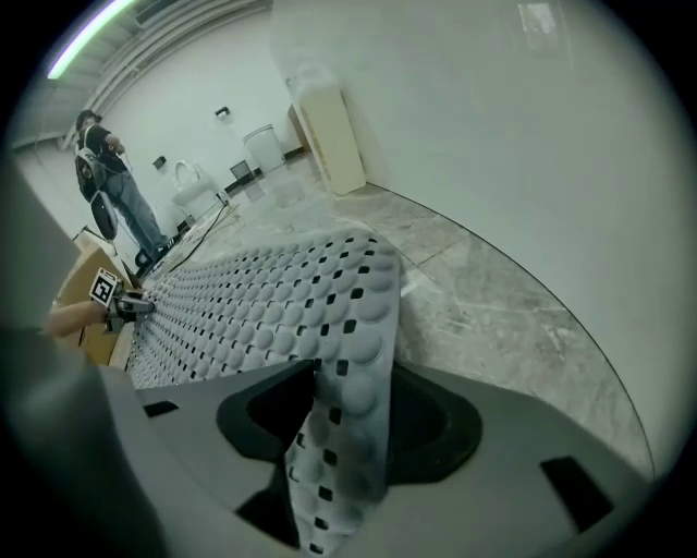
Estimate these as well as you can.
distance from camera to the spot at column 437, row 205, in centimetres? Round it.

19 cm from the camera.

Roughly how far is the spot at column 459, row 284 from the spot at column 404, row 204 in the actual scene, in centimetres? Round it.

Straight line: 16 cm.

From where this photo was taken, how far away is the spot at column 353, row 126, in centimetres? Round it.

That's 23 cm.

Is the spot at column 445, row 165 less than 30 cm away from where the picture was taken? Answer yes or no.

Yes.

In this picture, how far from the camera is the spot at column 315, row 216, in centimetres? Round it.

Somewhere near 29 cm.

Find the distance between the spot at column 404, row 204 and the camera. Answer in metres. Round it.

About 0.23 m from the camera.

